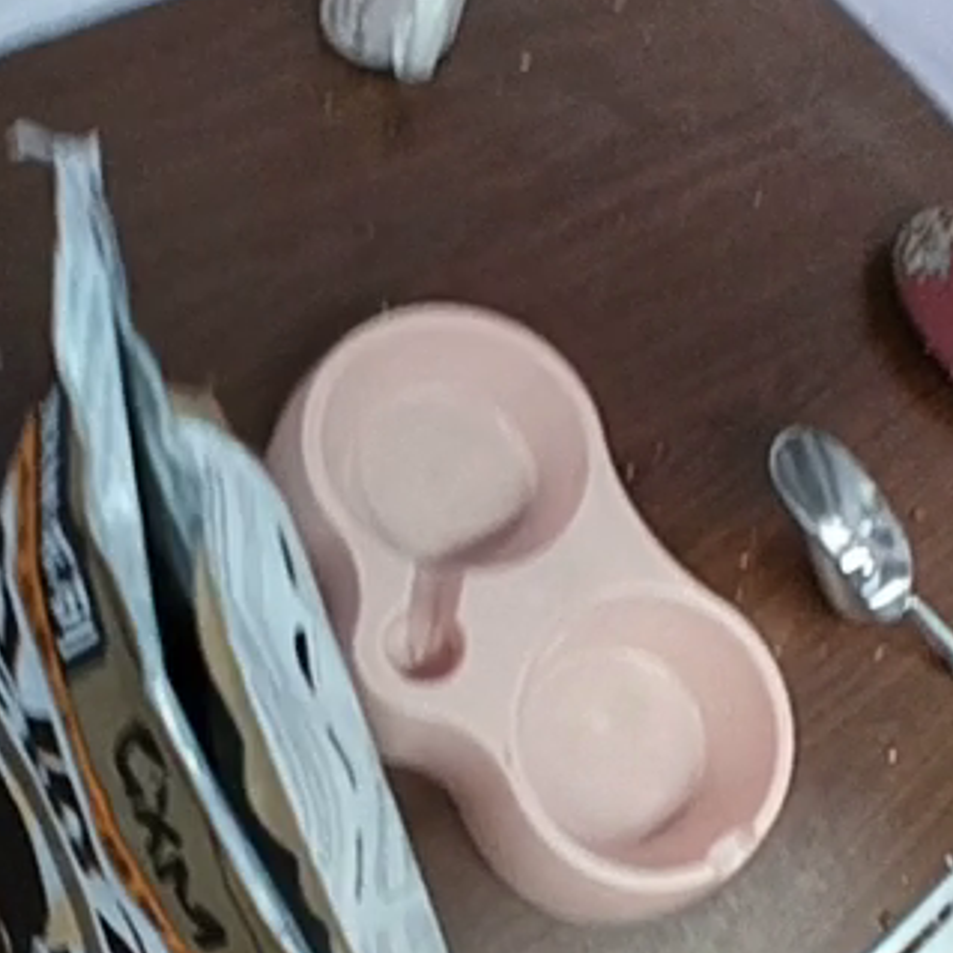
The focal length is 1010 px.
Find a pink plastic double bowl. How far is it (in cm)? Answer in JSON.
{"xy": [595, 706], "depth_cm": 46.3}
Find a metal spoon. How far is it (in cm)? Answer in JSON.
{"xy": [855, 536], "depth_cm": 46.5}
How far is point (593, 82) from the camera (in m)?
0.594
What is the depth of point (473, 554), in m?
0.470
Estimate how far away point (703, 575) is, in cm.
49.8
